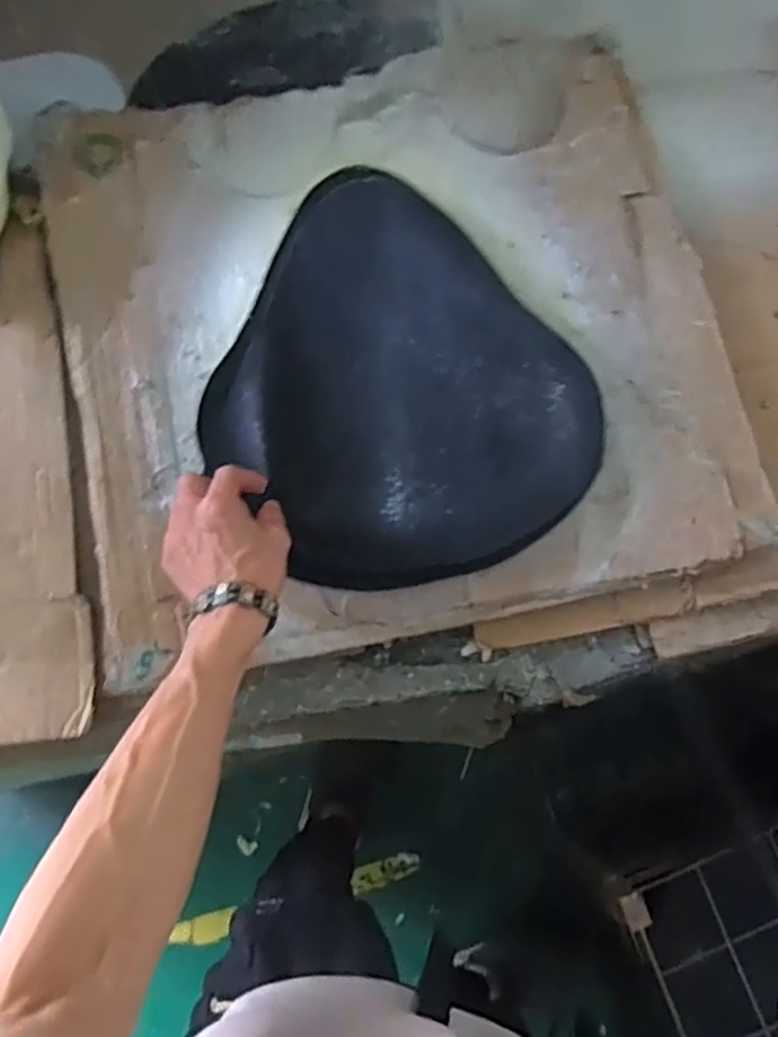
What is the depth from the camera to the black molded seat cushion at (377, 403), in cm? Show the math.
Edge pixels: (292, 219), (569, 514)
True size across the view ~ 35.9 cm
Size in pixels = sqrt((569 - 292)**2 + (514 - 219)**2) = 405 px
Focal length ~ 750 px
Depth = focal length * true size / size in pixels = 750 * 35.9 / 405 = 66.5 cm
